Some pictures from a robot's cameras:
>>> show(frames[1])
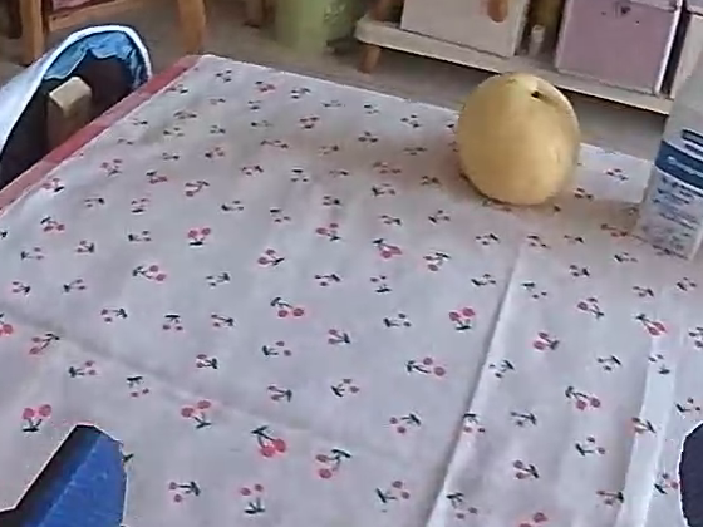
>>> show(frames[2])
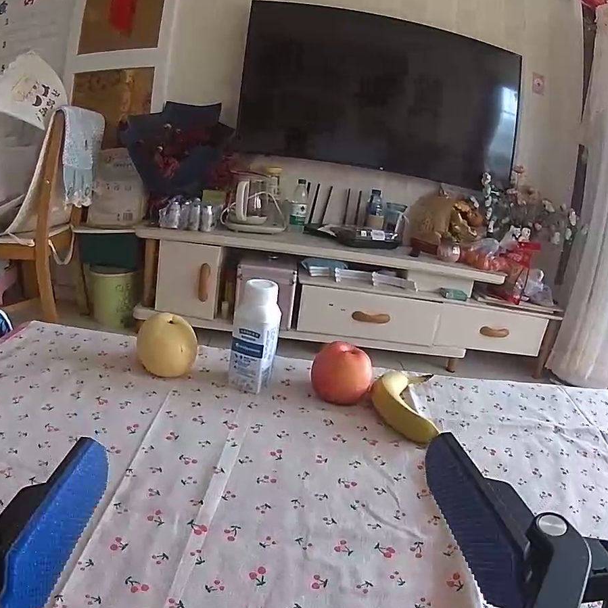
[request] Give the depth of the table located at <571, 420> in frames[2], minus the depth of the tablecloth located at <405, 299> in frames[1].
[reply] 8.4 cm
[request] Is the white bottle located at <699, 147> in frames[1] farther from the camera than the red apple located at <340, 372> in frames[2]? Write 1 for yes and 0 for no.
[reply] 0
